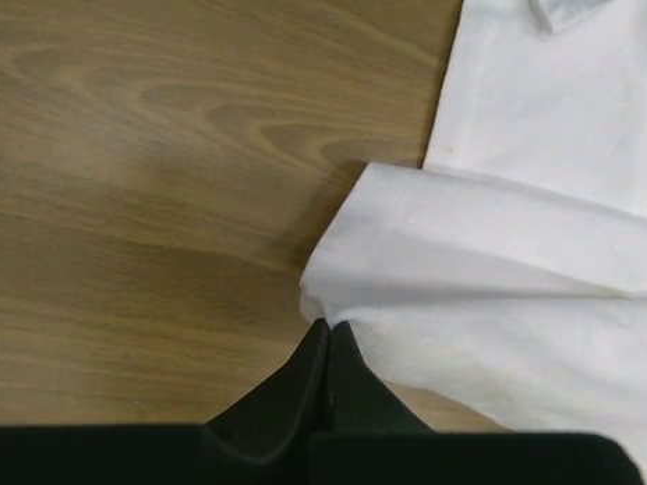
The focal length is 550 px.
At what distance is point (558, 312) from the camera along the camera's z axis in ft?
0.883

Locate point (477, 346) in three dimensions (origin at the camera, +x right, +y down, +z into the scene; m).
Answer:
(0.073, 0.049, 0.253)

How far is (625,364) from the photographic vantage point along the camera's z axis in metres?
0.278

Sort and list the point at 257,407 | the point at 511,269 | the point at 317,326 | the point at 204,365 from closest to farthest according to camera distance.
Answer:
1. the point at 257,407
2. the point at 317,326
3. the point at 204,365
4. the point at 511,269

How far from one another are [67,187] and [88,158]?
14mm

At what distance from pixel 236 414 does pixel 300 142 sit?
172 mm

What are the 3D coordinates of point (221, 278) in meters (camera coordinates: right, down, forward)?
(-0.044, 0.015, 0.237)

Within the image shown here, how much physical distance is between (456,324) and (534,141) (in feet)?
0.340

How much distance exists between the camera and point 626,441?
29.4 cm

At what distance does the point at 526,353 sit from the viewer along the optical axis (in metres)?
0.261

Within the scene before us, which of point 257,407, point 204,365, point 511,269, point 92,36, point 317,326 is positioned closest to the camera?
point 257,407

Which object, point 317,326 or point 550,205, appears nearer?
point 317,326

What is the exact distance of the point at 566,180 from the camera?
0.919 ft

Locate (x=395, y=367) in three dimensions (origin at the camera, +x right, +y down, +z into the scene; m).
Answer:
(0.034, 0.058, 0.251)

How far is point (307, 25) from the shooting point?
0.238 meters

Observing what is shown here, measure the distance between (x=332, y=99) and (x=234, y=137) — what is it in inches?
1.83

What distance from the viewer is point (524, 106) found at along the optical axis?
272mm

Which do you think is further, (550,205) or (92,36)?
(550,205)

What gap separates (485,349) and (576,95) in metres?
0.141

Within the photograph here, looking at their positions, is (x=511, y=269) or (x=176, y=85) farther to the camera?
(x=511, y=269)

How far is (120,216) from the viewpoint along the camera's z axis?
223mm

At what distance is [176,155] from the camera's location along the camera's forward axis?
8.95 inches
